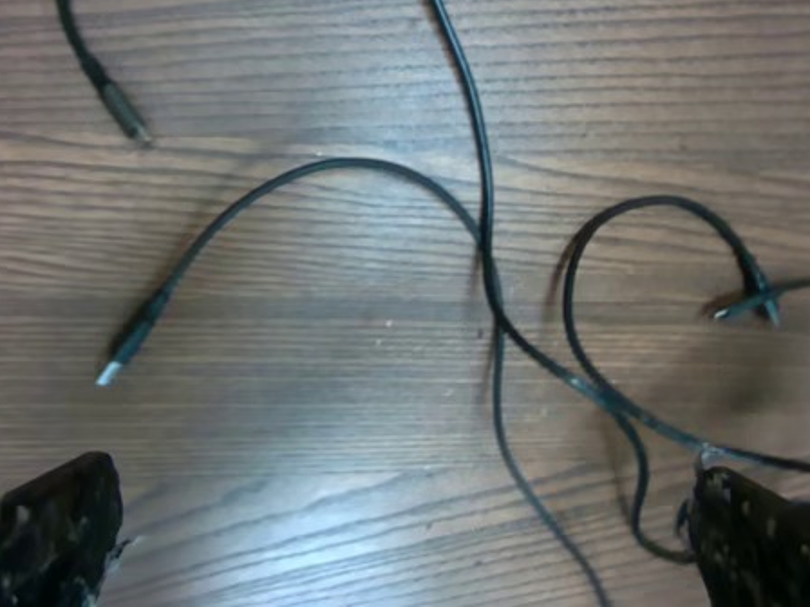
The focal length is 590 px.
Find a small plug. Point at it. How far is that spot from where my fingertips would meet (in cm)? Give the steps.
Where the fingertips would meet: pixel (409, 490), depth ≈ 9.5 cm
Small plug: pixel (132, 335), depth ≈ 25.7 cm
Ahead = object depth − fingertip depth = 25.7 − 9.5 = 16.2 cm
Right of the fingertips ≈ -12.3 cm
Down from the fingertips ≈ -1.1 cm
Total distance = √(ahead² + right² + down²) = √(16.2² + (-12.3)² + (-1.1)²) = 20.4 cm
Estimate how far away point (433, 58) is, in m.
0.275
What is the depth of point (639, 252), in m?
0.310
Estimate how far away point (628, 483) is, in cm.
33.2
